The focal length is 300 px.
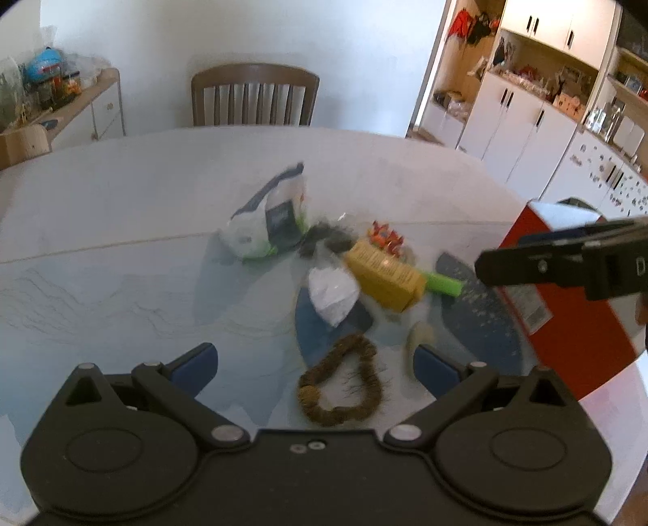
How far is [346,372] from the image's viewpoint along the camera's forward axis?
0.228m

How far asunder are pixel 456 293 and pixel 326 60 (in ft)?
3.663

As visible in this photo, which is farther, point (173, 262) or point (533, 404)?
point (173, 262)

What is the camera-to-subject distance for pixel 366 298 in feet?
0.919

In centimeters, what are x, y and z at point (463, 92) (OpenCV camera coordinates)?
(145.4, -183.0, 235.4)

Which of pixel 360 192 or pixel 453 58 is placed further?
pixel 453 58

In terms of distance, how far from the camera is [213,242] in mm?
297

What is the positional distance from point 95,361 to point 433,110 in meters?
3.259

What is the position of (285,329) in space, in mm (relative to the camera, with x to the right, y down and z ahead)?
(-27, 45, 246)

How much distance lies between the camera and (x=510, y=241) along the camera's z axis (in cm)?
29.4

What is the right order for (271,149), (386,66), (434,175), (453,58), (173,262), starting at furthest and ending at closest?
(453,58) > (386,66) > (434,175) > (271,149) > (173,262)

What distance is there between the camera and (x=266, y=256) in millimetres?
296

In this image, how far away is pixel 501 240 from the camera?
40.2 centimetres

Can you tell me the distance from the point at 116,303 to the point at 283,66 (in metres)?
0.990

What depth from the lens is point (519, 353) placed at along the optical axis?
265 mm

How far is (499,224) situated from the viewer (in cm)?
43.2

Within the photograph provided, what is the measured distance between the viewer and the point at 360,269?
0.269m

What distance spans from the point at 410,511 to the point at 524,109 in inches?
100.09

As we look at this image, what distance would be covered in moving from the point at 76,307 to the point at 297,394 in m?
0.219

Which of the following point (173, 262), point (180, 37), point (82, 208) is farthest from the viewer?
point (180, 37)

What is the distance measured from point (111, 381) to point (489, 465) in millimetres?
107

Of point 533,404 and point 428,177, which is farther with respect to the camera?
point 428,177

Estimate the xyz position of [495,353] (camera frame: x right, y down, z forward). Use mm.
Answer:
(178, 79, 260)
